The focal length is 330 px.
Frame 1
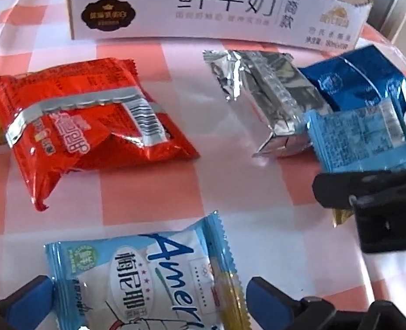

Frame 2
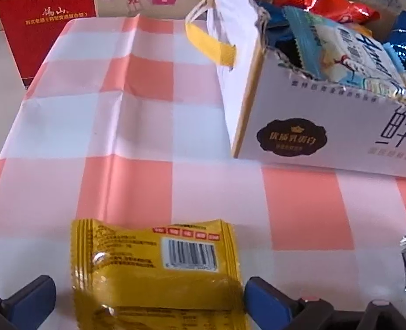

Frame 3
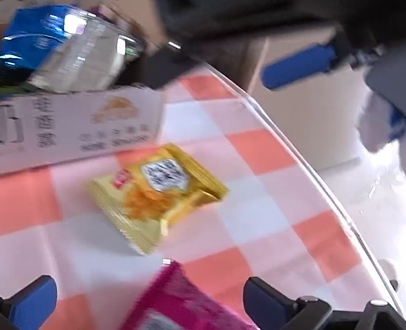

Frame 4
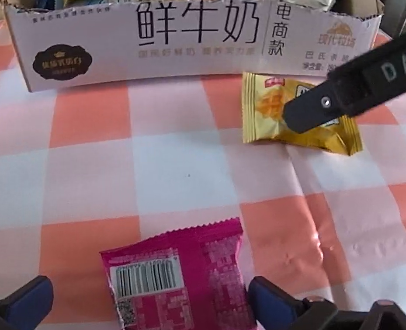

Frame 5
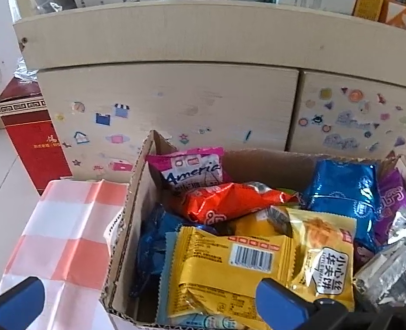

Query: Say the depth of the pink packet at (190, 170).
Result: ~0.31 m.
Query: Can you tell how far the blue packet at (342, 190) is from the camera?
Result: ~0.28 m.
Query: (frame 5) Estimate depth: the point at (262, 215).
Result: ~0.27 m.
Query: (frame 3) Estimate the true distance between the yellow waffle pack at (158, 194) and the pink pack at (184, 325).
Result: ~0.10 m.
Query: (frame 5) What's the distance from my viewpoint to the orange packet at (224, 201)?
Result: ~0.28 m.
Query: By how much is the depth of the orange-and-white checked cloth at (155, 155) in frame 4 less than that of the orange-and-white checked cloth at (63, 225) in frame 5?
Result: 0.14 m.
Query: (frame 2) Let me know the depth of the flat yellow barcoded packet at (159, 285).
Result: ~0.13 m.
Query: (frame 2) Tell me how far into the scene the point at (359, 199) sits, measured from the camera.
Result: ~0.20 m.
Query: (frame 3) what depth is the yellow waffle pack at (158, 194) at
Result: ~0.22 m.
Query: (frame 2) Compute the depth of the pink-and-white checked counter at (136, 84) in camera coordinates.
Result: ~0.23 m.
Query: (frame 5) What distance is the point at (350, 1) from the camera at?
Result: ~0.25 m.
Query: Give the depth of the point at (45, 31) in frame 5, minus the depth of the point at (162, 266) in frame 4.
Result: 0.13 m.
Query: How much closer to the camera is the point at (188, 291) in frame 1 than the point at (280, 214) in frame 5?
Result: 0.13 m.
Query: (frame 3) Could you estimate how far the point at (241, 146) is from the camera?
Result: ~0.31 m.
